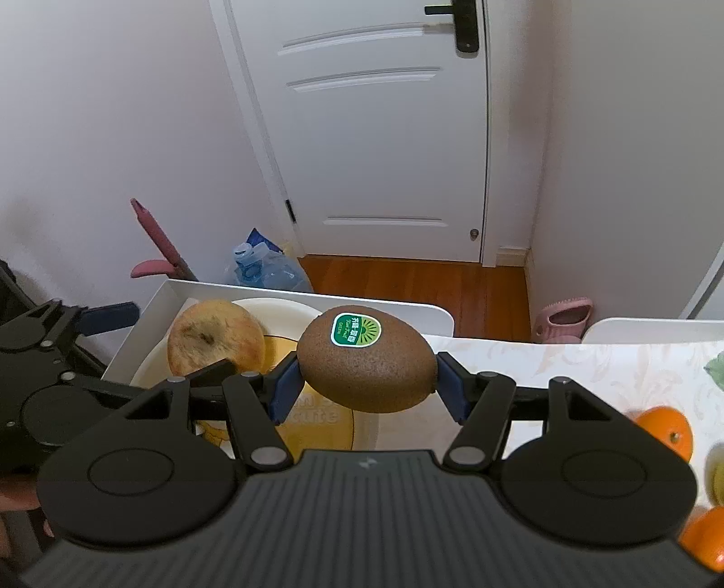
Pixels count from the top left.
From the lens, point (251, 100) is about 100.1 cm away.
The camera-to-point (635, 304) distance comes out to 38.8 cm.
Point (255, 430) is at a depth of 6.6 cm.
